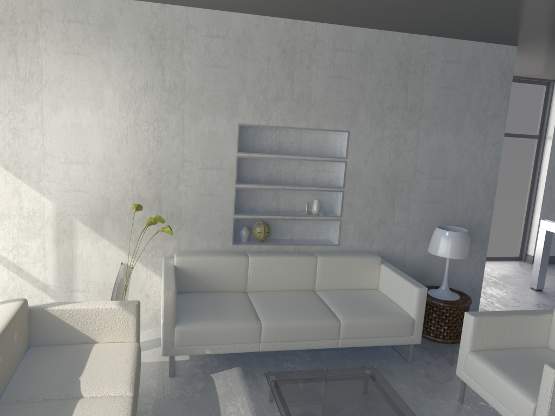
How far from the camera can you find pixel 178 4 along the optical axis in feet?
11.5

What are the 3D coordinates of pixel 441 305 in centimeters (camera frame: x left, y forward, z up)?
(-134, 391, -79)

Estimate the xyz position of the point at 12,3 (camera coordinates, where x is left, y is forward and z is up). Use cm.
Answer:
(181, 329, 140)

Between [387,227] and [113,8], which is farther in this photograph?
[387,227]

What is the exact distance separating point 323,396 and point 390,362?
1.04m

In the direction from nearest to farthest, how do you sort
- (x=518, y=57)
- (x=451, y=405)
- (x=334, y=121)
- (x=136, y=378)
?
(x=136, y=378)
(x=451, y=405)
(x=334, y=121)
(x=518, y=57)

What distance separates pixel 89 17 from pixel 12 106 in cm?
84

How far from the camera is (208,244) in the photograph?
3913mm

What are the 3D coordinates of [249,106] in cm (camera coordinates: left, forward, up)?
(22, 378, 80)

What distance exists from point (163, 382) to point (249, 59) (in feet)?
7.92

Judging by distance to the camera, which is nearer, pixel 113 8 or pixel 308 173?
pixel 113 8

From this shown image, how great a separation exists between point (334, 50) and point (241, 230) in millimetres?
1651

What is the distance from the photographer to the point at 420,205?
4.29 metres

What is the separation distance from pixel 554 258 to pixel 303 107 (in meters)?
4.92

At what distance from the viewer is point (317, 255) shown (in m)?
3.94

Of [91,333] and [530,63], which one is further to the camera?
[530,63]

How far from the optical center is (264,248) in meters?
4.03

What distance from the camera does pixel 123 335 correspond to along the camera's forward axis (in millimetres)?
2838

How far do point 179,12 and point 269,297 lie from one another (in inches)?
88.0

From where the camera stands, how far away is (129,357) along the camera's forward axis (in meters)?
2.64

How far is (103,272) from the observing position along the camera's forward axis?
3760 millimetres

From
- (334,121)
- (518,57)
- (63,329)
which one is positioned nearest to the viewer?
(63,329)

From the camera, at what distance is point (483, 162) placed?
4.35m
